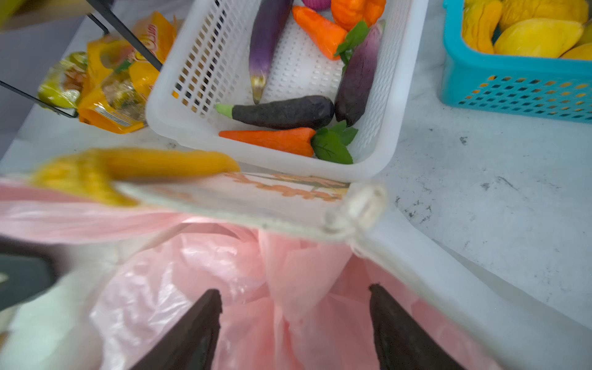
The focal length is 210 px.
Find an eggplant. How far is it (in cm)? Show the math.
Pixel: (356, 80)
Endpoints: (346, 67), (374, 75)
Size in the image = sqrt((374 - 346)^2 + (75 - 67)^2) = 29 px
Physical size: about 3.6 cm
Distance from the camera = focal length * physical size / size in the image = 210 * 3.6 / 29 = 26.1 cm
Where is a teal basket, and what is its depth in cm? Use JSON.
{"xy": [515, 85], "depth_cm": 19.5}
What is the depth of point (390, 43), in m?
0.239
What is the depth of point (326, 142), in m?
0.242
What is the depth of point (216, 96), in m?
0.301
